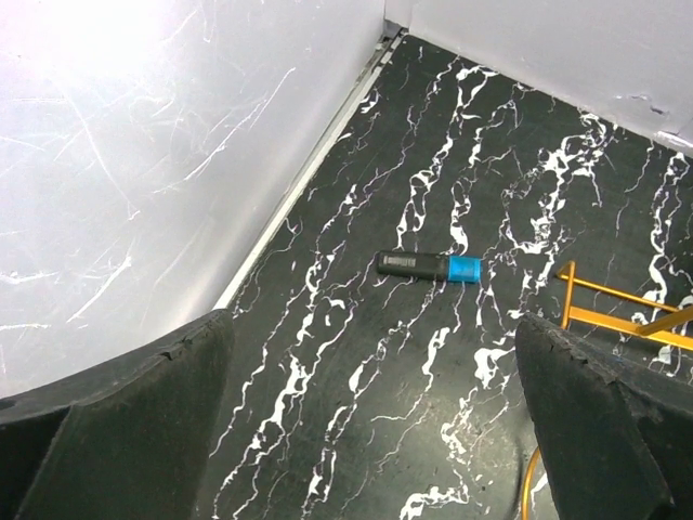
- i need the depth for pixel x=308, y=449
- I'd say 435 mm.
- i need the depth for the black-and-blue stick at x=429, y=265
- I'd say 481 mm.
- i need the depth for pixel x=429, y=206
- I'd say 520 mm.
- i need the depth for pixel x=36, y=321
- I'd say 305 mm.
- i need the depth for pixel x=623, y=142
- I'd say 545 mm.
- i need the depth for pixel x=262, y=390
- I'd say 455 mm.
